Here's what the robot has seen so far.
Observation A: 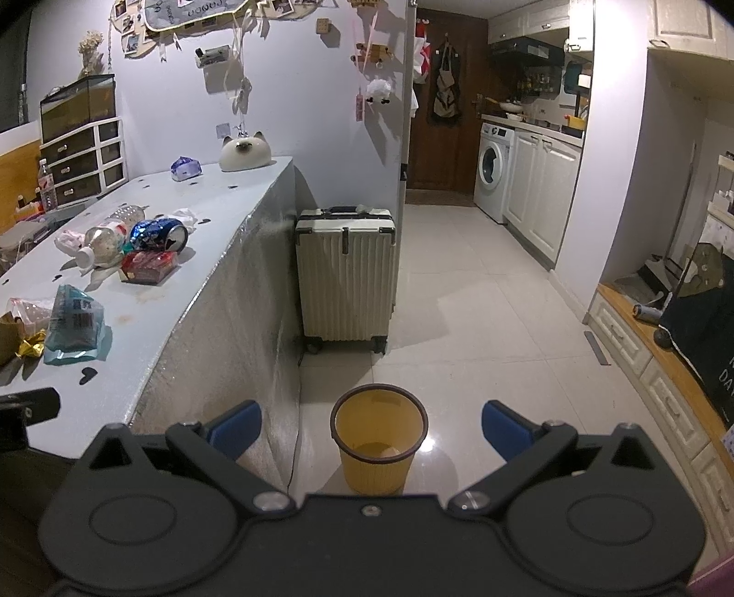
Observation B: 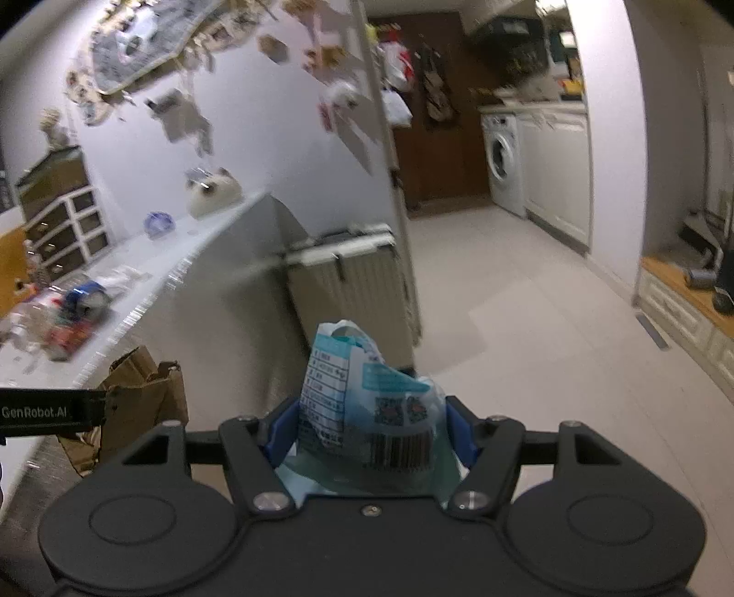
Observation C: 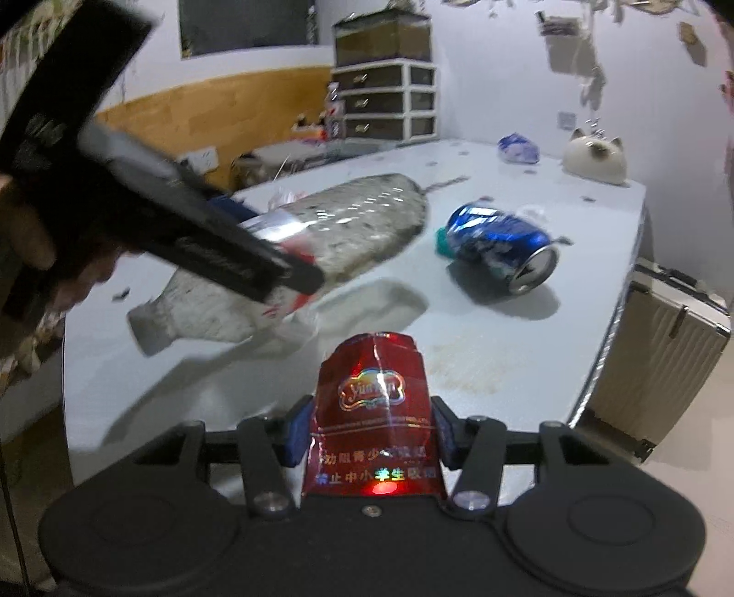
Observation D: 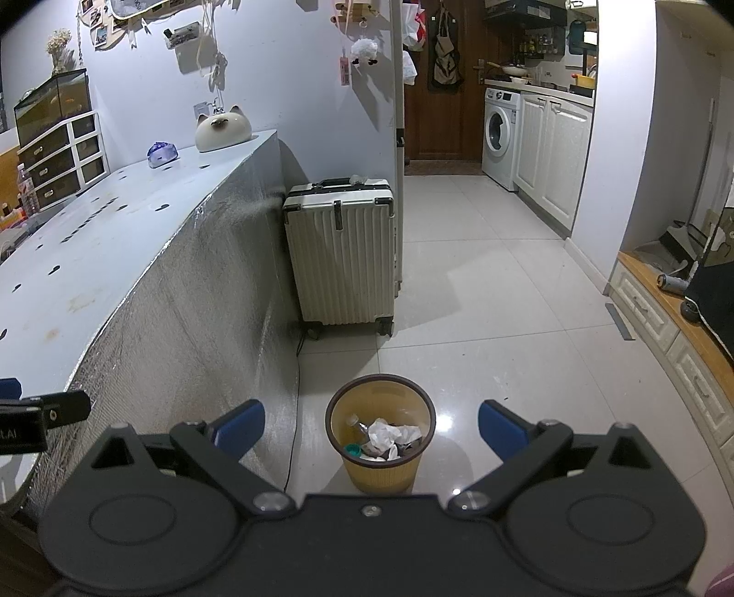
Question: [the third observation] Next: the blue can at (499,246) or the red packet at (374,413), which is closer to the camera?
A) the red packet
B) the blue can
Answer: A

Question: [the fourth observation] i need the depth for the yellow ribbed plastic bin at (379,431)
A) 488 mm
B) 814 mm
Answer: B

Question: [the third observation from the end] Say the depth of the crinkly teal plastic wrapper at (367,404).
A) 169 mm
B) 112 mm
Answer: B

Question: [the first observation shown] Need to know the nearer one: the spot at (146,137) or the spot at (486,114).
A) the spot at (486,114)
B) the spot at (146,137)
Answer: B

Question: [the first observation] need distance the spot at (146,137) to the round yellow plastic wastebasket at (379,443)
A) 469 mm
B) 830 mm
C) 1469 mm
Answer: C

